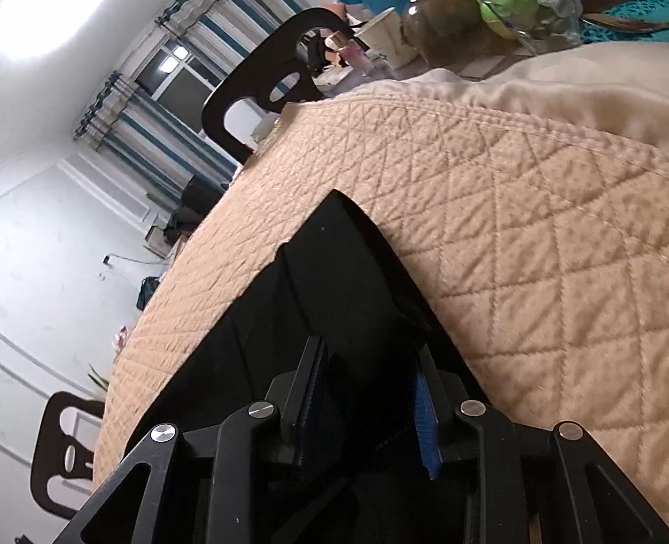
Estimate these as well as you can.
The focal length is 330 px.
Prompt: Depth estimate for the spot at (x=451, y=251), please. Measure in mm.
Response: ~154 mm

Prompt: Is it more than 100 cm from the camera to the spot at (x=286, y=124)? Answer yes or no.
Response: no

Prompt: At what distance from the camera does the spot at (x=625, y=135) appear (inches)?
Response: ~3.3 in

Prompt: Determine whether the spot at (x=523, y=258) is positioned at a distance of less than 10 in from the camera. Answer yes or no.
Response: yes

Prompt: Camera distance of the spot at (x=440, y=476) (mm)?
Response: ~62 mm

